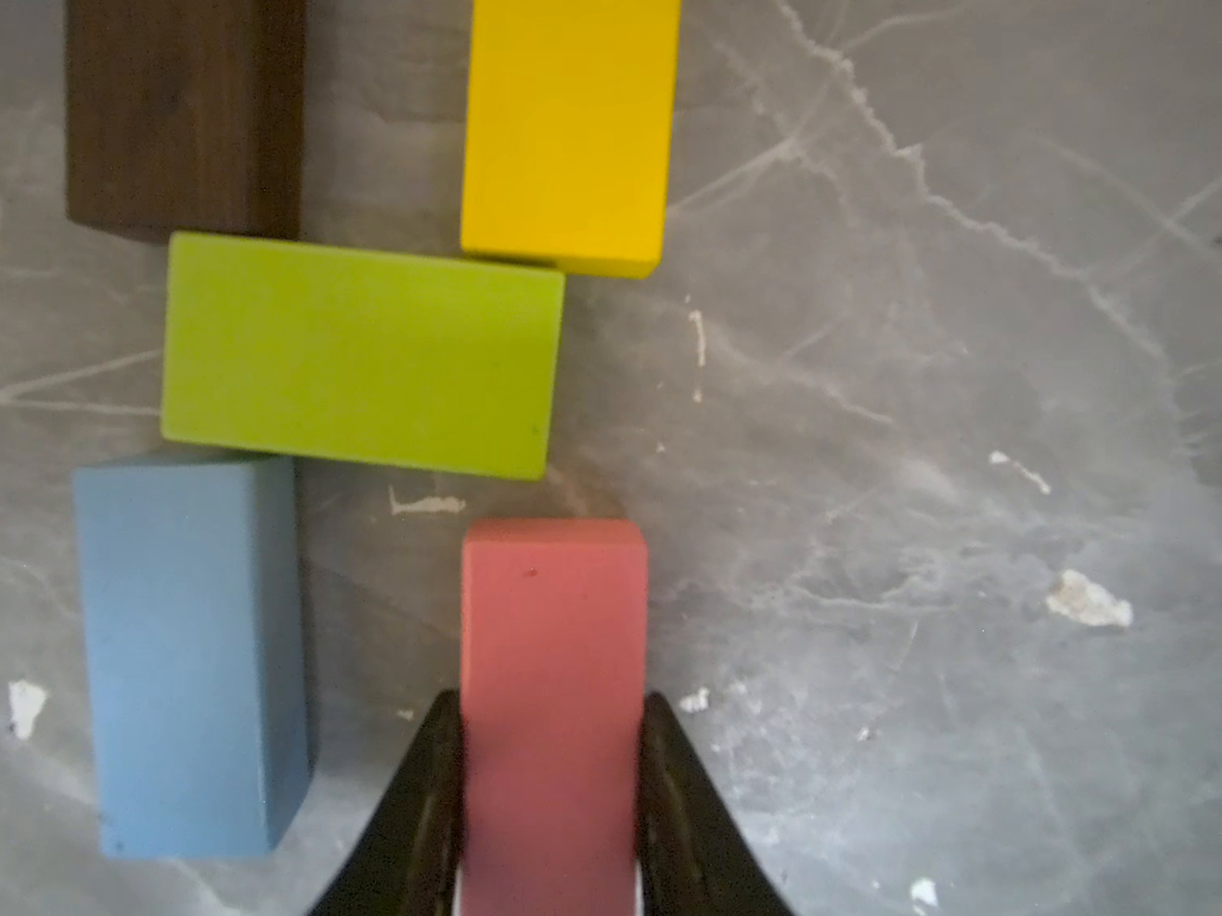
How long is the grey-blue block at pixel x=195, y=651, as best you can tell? 62 mm
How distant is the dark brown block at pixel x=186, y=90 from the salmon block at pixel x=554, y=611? 91 mm
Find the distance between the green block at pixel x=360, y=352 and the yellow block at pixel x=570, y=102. 46 mm
